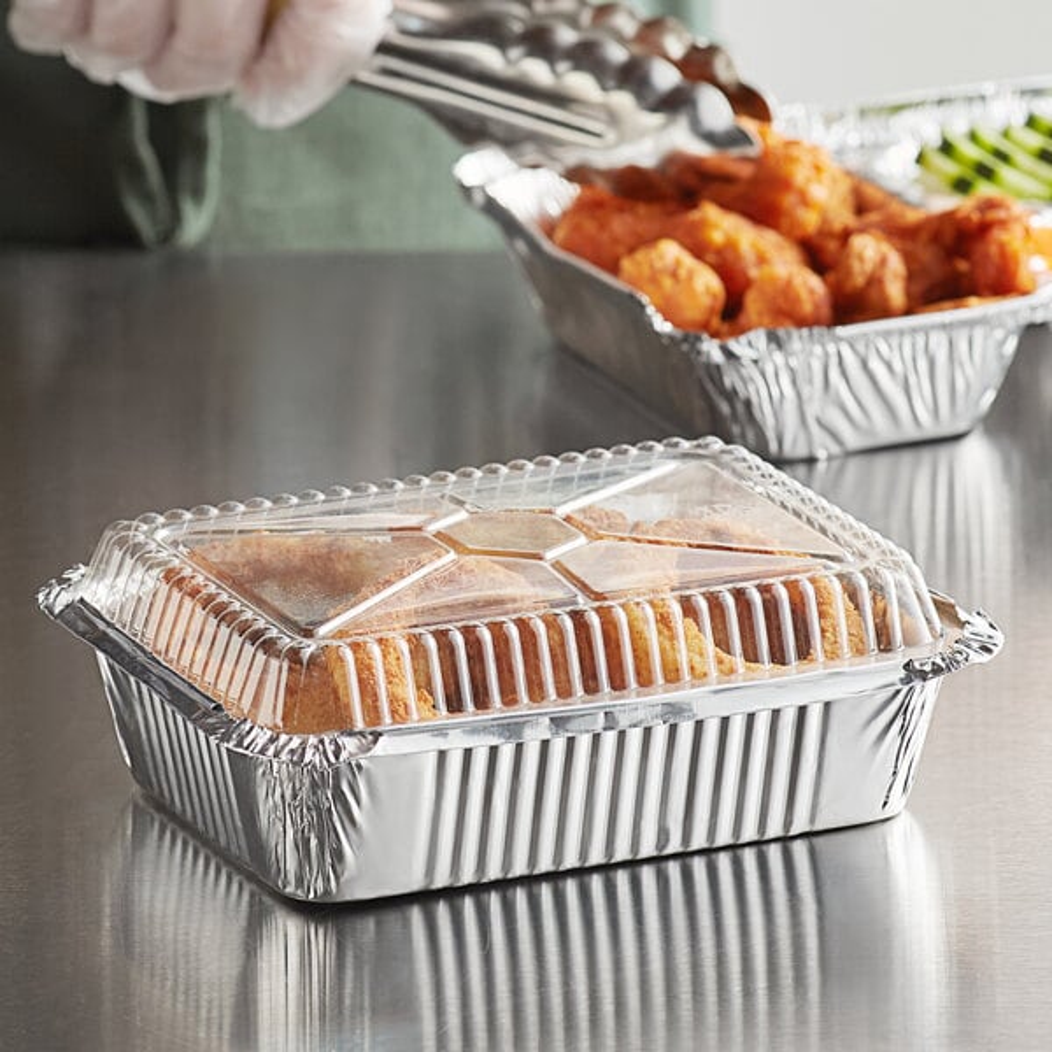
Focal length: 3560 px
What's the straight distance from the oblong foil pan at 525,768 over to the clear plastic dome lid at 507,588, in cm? 5.3 cm
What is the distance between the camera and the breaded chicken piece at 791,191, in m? 1.425 m
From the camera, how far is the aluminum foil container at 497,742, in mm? 934 mm
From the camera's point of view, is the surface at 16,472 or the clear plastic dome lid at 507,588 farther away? the surface at 16,472
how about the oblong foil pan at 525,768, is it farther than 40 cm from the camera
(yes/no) yes
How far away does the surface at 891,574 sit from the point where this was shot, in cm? 99.4 cm
